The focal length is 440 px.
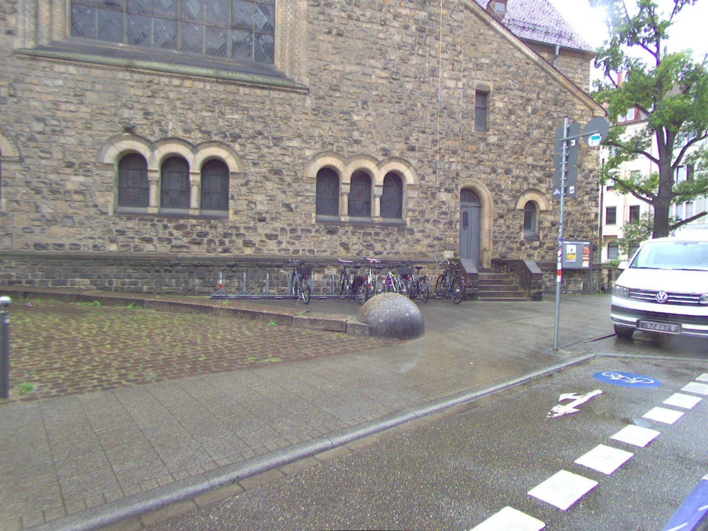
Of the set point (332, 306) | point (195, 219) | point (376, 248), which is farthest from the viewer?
point (376, 248)

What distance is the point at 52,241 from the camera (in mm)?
11216

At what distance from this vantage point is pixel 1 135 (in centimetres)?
1087

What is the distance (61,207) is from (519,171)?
14.3 m

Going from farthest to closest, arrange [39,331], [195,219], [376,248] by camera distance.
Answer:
[376,248]
[195,219]
[39,331]

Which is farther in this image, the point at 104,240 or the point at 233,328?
the point at 104,240

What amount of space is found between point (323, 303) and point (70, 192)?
22.7 feet

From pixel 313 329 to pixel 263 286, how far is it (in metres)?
4.93

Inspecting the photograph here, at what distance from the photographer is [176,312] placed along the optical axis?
868 centimetres

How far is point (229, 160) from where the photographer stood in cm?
1225

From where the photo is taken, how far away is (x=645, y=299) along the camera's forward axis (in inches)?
296

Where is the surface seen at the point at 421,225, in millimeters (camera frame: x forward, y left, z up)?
(13726, -2118, 1227)

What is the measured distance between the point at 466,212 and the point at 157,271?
1019 cm

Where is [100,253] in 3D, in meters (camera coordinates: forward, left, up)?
(11.39, 6.46, 0.29)

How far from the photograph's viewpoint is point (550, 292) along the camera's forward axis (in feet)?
52.8

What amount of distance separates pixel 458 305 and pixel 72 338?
8.72 metres

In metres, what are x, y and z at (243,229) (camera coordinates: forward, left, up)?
(12.36, 3.09, 0.96)

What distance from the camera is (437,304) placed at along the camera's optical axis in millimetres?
11623

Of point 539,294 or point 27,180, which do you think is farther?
point 539,294

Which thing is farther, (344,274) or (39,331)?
(344,274)

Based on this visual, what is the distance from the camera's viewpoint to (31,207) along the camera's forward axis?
11.1 meters

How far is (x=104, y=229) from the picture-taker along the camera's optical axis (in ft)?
37.7

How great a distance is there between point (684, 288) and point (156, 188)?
1208cm
